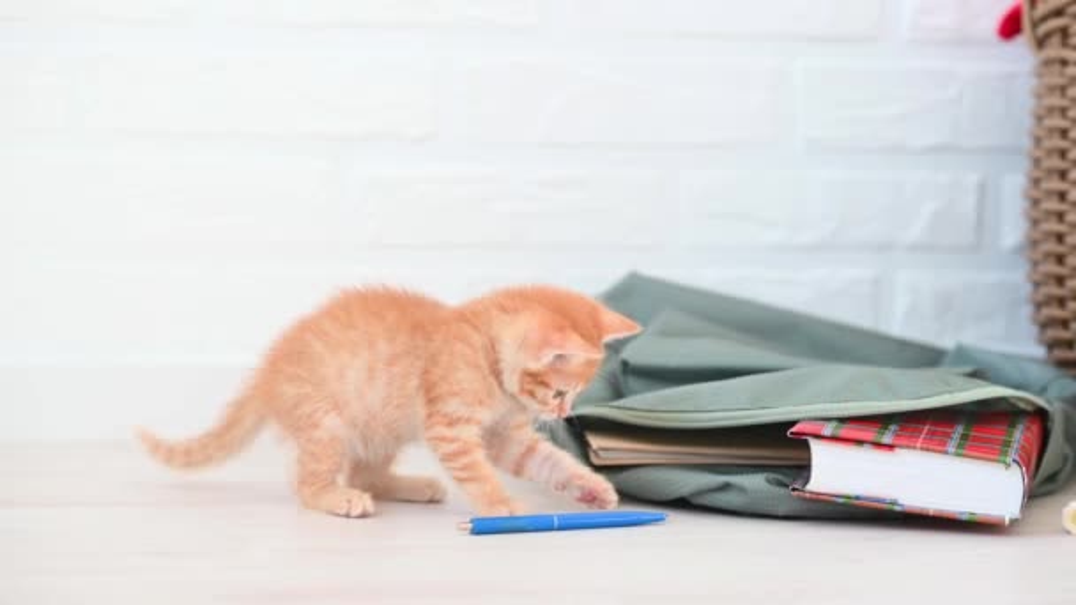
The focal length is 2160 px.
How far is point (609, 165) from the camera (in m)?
1.87
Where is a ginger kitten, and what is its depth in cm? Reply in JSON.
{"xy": [420, 397], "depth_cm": 148.3}
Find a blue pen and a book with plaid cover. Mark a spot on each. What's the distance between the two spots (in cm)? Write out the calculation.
Blue pen: pixel (558, 522), depth ≈ 145.6 cm
Book with plaid cover: pixel (926, 462), depth ≈ 143.4 cm
Offset in the image plane ≈ 24.8 cm
Depth offset = 145.6 - 143.4 = 2.2 cm
Distance = √(offset in the image plane² + depth offset²) = √(24.8² + 2.2²) = 24.9 cm
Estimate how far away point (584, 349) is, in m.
1.42
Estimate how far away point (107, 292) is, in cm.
180.8
